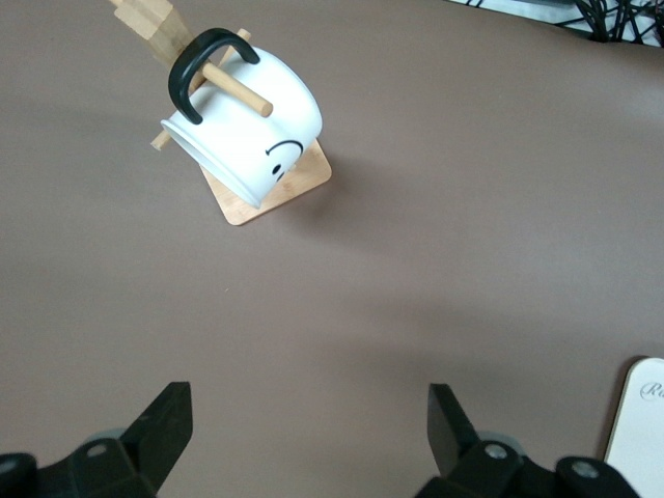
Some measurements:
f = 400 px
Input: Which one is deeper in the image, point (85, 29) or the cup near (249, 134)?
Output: Point (85, 29) is farther.
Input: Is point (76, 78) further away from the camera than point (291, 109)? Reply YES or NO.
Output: YES
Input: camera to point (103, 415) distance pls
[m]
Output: Maybe 0.568 m.
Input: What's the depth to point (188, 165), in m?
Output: Estimated at 0.564 m.
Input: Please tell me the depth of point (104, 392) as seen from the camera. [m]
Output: Estimated at 0.567 m.
